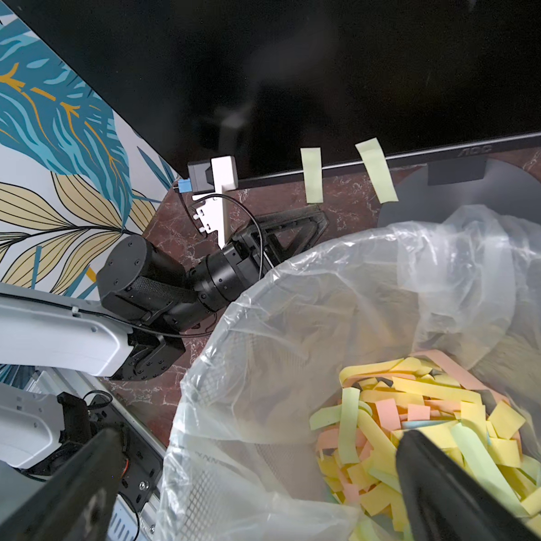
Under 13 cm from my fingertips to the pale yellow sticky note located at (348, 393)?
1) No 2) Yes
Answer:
1) No
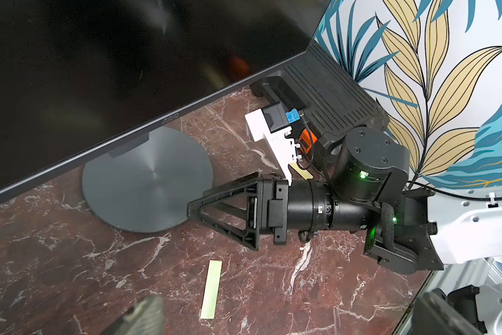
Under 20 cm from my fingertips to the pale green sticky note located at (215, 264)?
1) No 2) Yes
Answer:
1) No
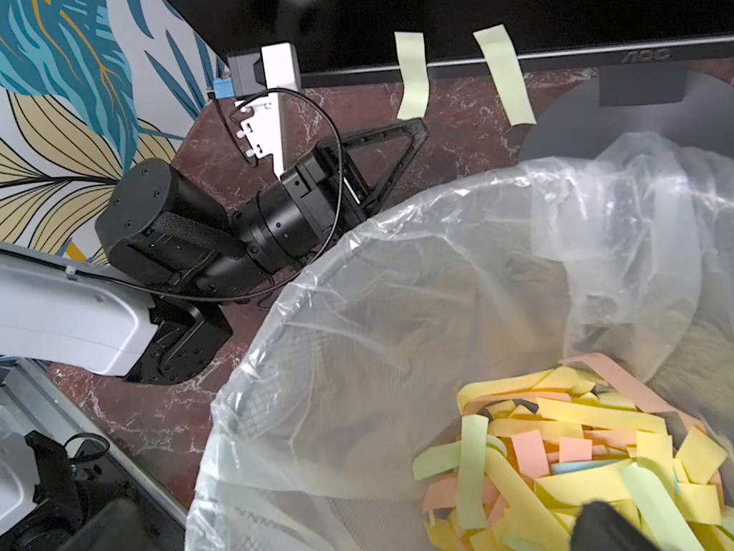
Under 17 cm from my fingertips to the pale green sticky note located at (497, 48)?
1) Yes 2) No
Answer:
2) No
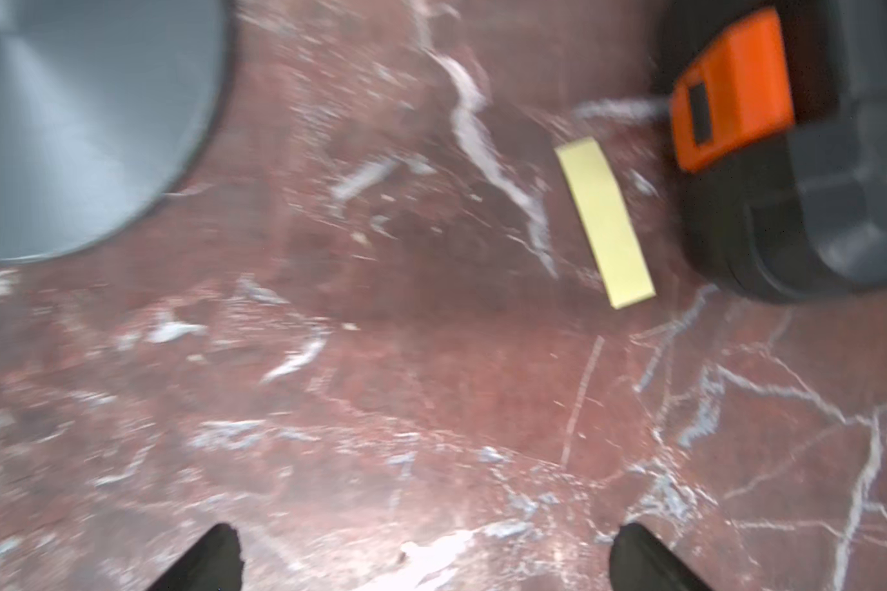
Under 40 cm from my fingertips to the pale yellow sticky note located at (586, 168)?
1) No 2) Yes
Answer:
2) Yes
